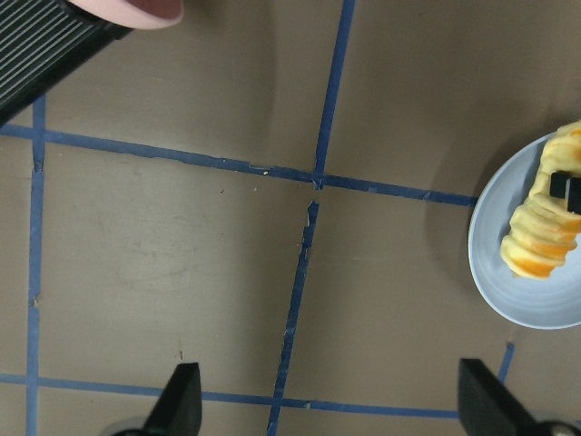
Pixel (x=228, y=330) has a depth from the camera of 41.3cm.
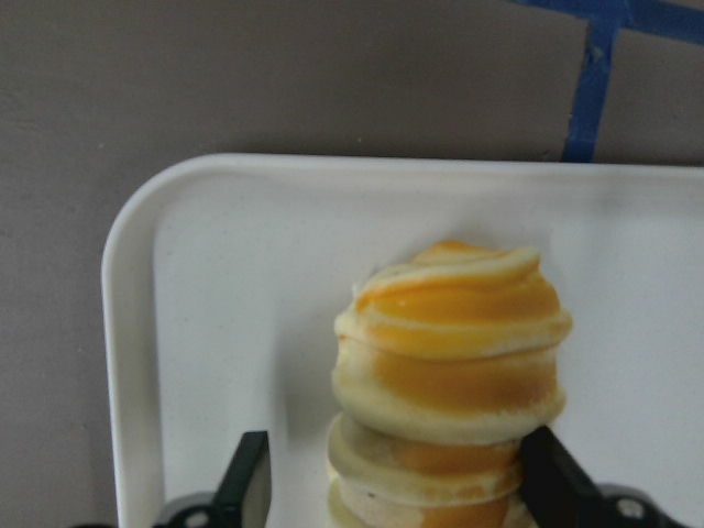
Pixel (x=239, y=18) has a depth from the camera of 13.9cm.
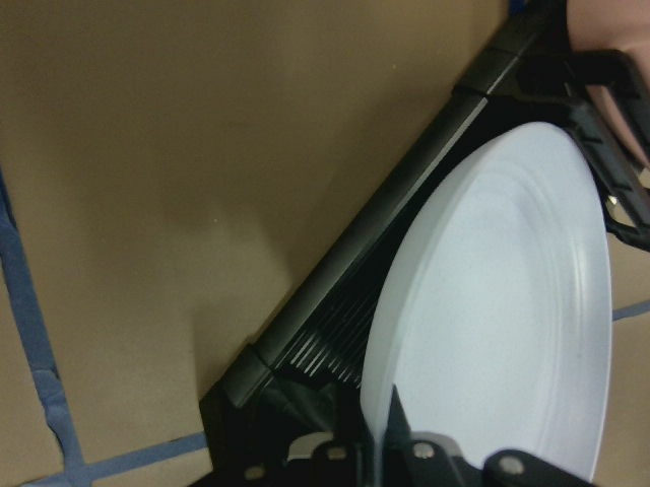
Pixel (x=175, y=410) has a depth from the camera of 22.5cm.
